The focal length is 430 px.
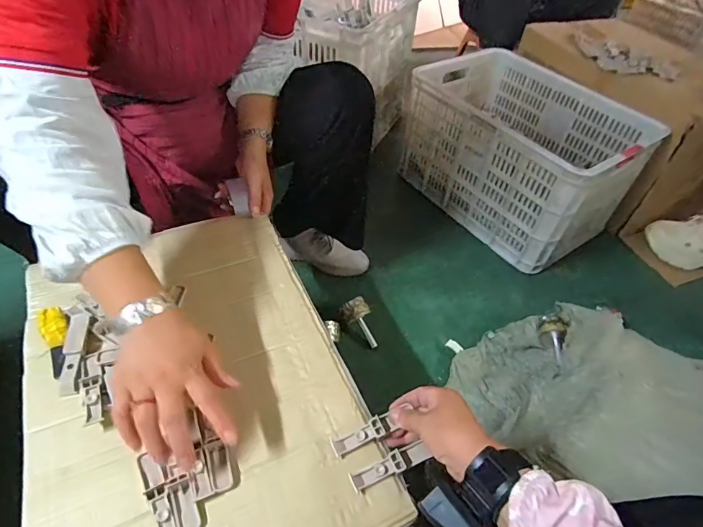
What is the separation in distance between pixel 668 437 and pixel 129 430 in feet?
2.411

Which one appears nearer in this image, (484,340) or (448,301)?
(484,340)

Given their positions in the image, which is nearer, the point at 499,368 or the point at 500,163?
the point at 499,368

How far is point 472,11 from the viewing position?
1570 mm

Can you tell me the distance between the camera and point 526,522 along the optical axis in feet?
1.080

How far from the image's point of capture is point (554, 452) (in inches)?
26.26

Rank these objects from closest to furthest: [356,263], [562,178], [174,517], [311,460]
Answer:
[174,517], [311,460], [562,178], [356,263]

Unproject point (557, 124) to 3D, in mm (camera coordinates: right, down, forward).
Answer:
(566, -380, 1187)

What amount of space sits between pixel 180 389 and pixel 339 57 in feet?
2.946

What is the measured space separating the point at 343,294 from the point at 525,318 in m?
0.410

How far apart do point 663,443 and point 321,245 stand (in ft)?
2.322

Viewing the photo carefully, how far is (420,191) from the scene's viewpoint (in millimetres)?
1246

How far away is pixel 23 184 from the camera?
0.433 meters

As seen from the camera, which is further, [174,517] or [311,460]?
[311,460]

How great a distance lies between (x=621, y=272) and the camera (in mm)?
1165

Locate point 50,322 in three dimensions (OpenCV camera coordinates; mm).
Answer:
(-373, 74, 537)

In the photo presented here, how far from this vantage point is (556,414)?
71.1 centimetres

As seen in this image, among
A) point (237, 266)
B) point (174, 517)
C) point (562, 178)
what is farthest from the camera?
point (562, 178)

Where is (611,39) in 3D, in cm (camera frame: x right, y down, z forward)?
(70.8, -61.2, 118.0)

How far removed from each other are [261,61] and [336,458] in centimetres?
62.5

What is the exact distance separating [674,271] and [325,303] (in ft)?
2.973

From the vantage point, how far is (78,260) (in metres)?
0.422

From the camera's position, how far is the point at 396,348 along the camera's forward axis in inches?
35.86
